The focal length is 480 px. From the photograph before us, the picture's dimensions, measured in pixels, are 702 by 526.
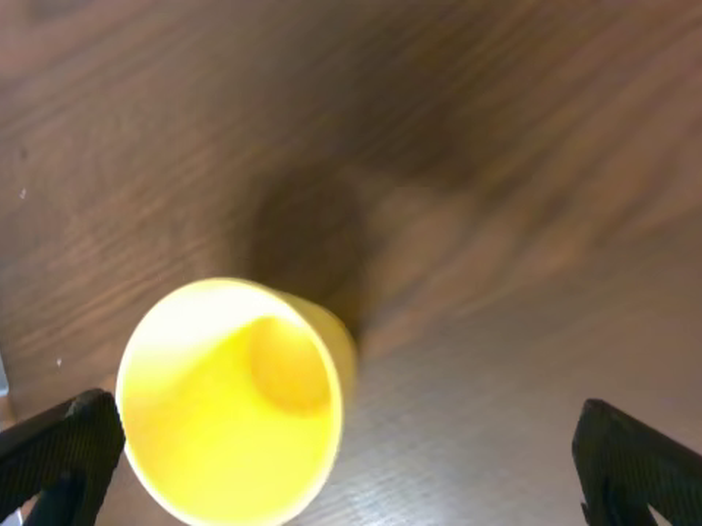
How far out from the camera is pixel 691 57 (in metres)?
0.205

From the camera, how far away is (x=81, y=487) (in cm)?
8.5

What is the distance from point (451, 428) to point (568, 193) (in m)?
0.117

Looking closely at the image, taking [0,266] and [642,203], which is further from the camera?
[0,266]

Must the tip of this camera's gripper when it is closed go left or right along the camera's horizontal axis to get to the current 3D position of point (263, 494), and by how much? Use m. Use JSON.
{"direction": "left", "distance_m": 0.027}

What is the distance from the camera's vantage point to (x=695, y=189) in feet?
0.662

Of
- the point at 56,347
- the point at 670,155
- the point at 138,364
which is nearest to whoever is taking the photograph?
the point at 138,364

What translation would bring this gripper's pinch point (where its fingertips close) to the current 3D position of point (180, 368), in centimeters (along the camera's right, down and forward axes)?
(-6.3, 0.6, 8.5)

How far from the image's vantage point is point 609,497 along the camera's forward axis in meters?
0.083

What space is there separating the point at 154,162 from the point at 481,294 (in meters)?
0.181

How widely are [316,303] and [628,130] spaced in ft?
0.523

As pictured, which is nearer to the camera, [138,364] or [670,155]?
[138,364]

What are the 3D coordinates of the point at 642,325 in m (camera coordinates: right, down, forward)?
(0.124, 0.026, 0.203)

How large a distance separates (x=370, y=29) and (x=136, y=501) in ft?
0.879

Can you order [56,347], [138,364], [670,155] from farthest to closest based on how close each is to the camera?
[56,347], [670,155], [138,364]

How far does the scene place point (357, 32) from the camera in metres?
0.233

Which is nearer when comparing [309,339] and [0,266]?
[309,339]

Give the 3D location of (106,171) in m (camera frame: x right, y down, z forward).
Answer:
(-0.134, -0.050, 0.255)

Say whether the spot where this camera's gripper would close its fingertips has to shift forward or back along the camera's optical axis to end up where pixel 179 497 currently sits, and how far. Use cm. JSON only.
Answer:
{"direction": "forward", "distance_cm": 5.6}

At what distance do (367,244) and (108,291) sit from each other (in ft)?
0.468

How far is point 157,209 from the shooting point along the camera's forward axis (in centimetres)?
24.9

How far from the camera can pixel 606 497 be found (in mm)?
83

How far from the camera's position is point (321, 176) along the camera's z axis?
0.233 metres

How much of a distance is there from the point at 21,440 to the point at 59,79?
0.258 m

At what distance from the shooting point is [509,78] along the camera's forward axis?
0.717 feet

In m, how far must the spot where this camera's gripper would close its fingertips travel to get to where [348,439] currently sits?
0.138

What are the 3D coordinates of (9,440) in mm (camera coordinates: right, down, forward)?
(-55, 29, 75)
